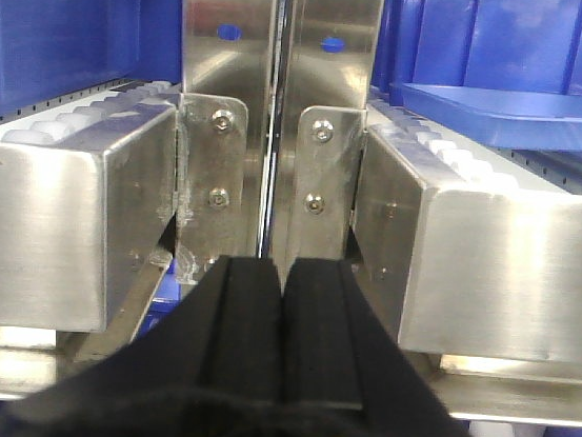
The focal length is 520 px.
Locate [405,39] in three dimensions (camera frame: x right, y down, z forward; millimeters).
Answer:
(144, -225, 645)

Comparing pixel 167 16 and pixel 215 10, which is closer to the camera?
pixel 215 10

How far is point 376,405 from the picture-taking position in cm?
6.9

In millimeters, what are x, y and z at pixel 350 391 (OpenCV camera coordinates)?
(8, 23, 72)

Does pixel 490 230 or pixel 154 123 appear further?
pixel 154 123

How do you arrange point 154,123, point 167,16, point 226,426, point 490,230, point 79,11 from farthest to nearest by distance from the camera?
1. point 167,16
2. point 79,11
3. point 154,123
4. point 490,230
5. point 226,426

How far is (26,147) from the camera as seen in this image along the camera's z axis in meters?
0.174

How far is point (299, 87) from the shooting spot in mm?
289

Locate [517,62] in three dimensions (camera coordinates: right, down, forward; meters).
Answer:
(0.293, -0.203, 0.677)

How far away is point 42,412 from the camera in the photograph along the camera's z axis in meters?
0.058

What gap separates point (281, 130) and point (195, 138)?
0.168ft

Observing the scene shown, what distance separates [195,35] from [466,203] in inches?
6.74

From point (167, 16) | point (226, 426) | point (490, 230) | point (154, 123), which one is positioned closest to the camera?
point (226, 426)

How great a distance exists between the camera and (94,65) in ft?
1.590

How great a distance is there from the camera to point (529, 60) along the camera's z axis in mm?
678

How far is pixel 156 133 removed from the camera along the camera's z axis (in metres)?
0.268

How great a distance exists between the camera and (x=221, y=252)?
328 mm

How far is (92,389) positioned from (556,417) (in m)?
0.237

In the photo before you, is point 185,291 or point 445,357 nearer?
point 445,357

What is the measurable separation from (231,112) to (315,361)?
0.231 metres

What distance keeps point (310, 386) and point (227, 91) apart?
9.41 inches

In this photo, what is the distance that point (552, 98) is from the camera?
558 millimetres

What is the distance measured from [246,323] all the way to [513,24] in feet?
2.265
